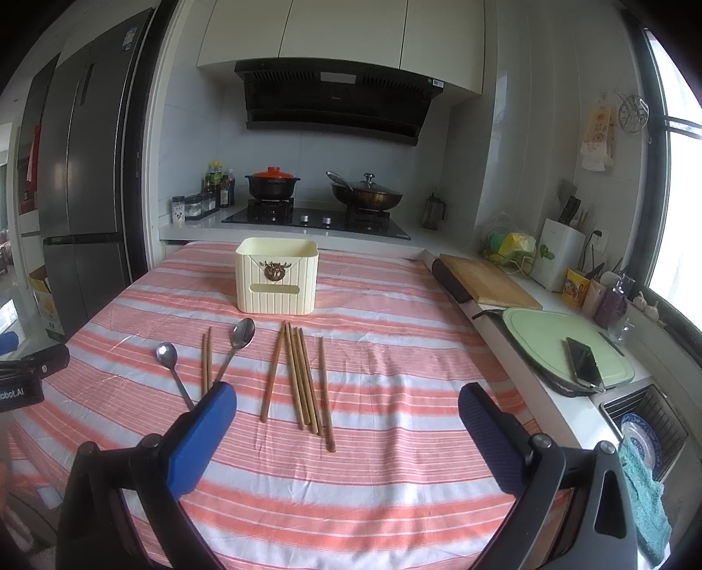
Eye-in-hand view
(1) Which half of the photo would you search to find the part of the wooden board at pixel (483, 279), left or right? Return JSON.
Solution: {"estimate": "right"}
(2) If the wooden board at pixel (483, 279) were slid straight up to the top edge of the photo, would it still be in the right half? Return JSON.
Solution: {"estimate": "yes"}
